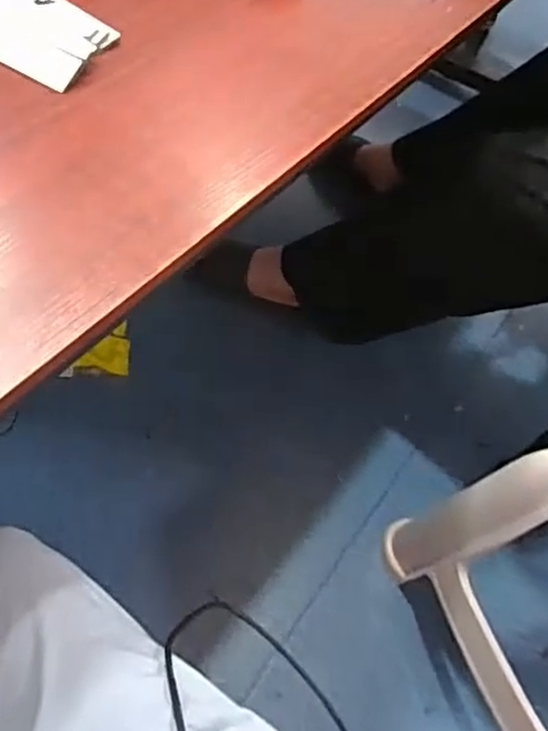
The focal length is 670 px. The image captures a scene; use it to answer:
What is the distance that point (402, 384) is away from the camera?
53.45 inches

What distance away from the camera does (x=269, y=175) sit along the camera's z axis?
1.573 feet

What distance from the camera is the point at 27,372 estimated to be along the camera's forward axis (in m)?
0.364

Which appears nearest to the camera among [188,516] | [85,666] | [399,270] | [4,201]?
[4,201]

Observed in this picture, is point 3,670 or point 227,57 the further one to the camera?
point 227,57

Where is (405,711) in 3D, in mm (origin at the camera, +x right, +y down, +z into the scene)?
(154, 435, 1045)

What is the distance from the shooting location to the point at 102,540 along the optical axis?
0.958 m

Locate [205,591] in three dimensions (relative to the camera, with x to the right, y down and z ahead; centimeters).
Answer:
(-10.4, 29.4, 98.9)

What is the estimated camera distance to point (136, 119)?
485mm

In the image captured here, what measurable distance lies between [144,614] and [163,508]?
14.5 centimetres

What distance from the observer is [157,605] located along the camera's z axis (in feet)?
3.097

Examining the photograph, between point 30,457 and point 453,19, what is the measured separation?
787 millimetres

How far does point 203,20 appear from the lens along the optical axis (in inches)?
22.63

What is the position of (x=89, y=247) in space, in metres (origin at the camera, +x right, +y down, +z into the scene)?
(-0.120, -0.076, 0.413)

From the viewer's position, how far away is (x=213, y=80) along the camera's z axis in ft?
1.732

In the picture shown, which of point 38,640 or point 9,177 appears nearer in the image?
point 9,177

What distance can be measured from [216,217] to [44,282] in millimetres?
129

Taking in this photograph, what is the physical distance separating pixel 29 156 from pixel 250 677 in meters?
0.779

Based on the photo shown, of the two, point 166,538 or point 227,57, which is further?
point 166,538

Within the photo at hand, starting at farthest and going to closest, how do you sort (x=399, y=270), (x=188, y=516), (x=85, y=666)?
1. (x=399, y=270)
2. (x=188, y=516)
3. (x=85, y=666)

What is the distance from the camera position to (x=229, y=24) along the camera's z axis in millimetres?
578

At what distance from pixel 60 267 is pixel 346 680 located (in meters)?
0.816

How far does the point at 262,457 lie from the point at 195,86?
0.756m
